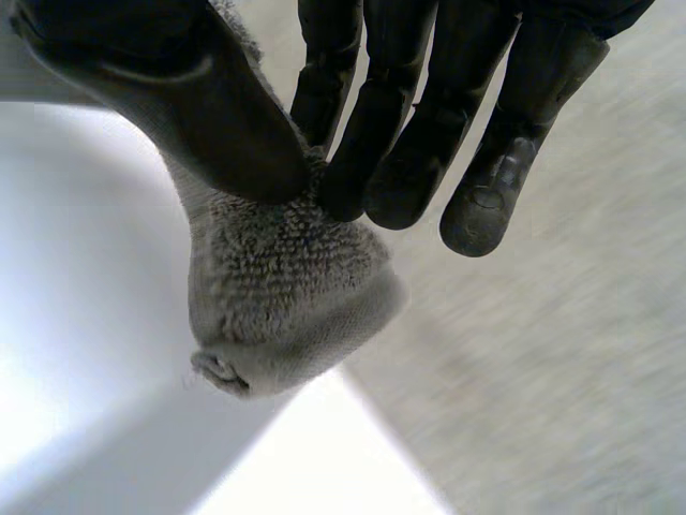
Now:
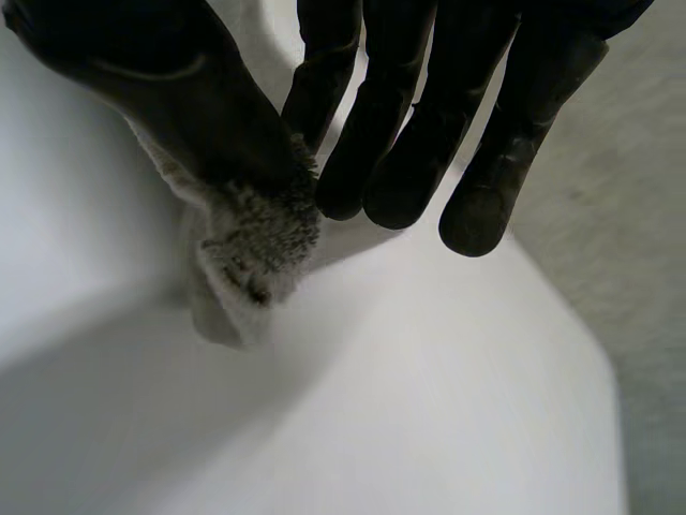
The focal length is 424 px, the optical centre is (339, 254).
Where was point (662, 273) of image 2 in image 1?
[518, 475]
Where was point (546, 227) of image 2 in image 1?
[413, 423]
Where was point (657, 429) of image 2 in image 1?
out of view
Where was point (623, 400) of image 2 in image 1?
out of view
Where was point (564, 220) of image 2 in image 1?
[428, 418]
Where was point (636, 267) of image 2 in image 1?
[495, 468]
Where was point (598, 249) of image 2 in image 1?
[461, 448]
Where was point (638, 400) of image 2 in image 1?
out of view
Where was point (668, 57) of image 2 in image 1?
[498, 284]
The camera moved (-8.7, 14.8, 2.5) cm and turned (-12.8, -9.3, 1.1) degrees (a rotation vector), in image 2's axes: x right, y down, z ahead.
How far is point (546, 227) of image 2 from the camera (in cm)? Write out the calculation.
Same point in image 1: (413, 423)
Lens distortion: small
Without the rotation = (413, 423) rotated by (12.8, 9.3, -1.1) degrees = (482, 323)
Shift in y = 323 − 227 = 96 px
Pixels from centre = 323 − 254 = 69 px
Depth = (focal length × move down − pixels from centre × move ahead) / shift = (424 × 14.8 − 69 × 2.5) / 96 = (6275.2 − 172.5) / 96 = 6102.7 / 96 = 63.6 cm
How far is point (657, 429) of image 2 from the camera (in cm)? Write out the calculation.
Same point in image 1: out of view, so can't triangulate
Estimated depth ≈ 62.0 cm
